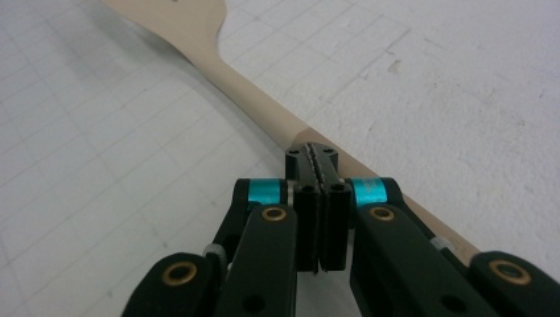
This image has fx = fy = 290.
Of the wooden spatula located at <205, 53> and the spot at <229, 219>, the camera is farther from the wooden spatula located at <205, 53>.
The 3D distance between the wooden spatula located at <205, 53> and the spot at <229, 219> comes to 0.118 m.
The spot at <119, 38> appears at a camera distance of 0.181 m.
